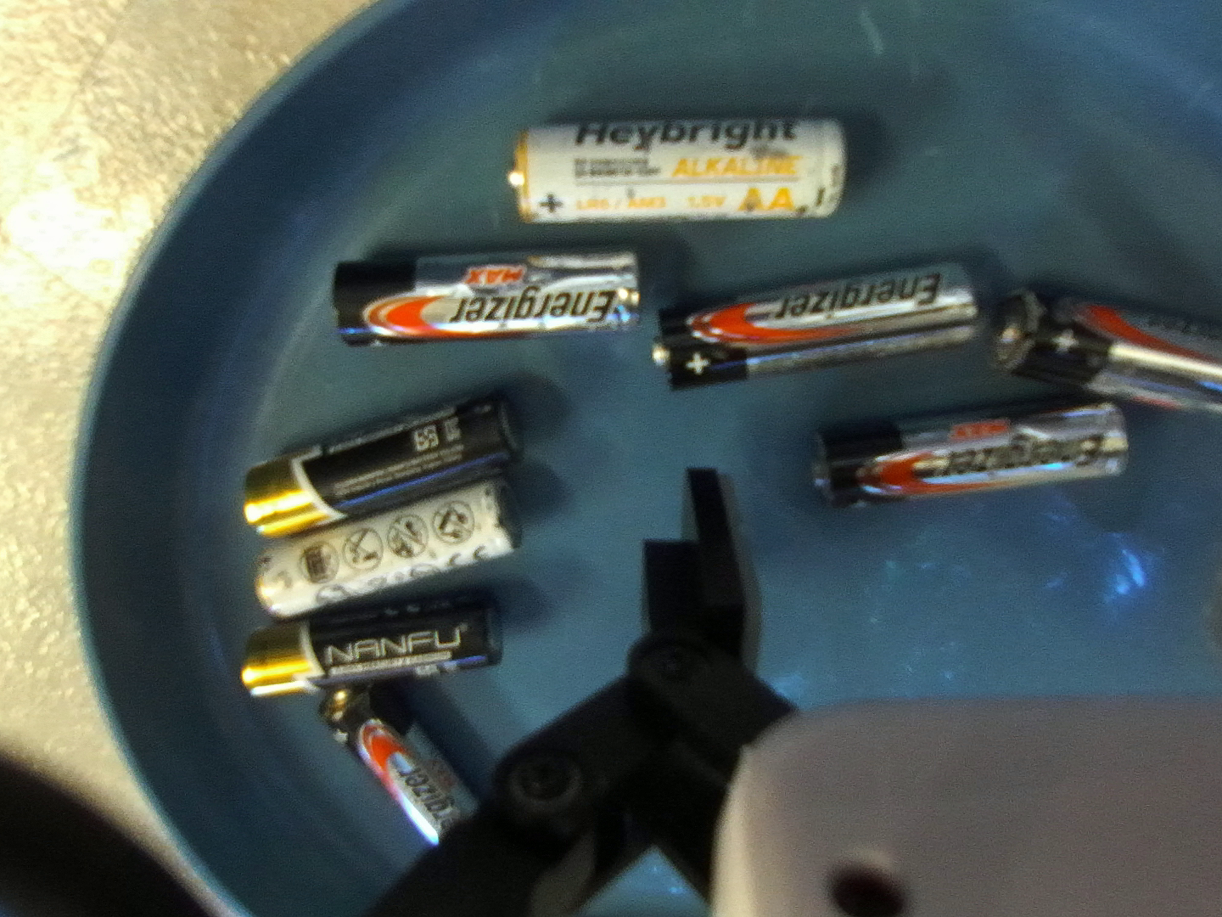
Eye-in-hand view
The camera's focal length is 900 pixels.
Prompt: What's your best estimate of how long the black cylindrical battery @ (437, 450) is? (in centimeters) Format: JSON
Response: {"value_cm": 5.0}

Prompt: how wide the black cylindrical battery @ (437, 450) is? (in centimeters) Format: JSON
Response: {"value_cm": 1.4}

